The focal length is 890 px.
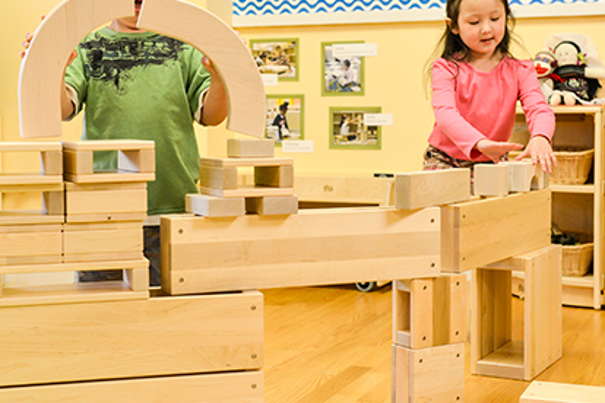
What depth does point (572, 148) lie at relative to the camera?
4219mm

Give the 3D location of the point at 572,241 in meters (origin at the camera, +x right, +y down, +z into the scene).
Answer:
(1.20, 0.18, 3.95)

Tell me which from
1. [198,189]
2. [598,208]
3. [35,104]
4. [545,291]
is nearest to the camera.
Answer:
[35,104]

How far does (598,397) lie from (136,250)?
118 centimetres

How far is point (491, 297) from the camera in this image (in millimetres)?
2888

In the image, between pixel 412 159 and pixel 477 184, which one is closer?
pixel 477 184

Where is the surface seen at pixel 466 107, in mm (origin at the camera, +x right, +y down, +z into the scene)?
(522, -300, 2818)

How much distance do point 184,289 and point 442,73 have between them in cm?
120

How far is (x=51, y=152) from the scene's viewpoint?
6.16 ft

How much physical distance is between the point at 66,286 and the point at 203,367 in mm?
359

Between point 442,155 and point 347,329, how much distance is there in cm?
84

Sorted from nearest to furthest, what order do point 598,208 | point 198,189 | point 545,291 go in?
point 198,189 → point 545,291 → point 598,208

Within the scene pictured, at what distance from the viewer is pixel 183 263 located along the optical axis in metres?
2.00

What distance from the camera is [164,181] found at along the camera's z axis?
2.23 meters

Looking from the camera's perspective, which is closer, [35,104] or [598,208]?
[35,104]

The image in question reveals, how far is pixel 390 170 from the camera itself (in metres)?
4.55

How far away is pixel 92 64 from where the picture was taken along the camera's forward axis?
7.26 ft

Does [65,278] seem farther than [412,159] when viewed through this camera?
No

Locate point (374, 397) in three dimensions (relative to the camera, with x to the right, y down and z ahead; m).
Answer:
(0.20, 0.55, 2.50)

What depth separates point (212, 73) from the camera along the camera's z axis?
7.11 feet

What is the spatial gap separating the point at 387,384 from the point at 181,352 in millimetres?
850

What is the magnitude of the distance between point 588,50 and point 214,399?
271 centimetres

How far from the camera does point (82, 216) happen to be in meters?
1.90
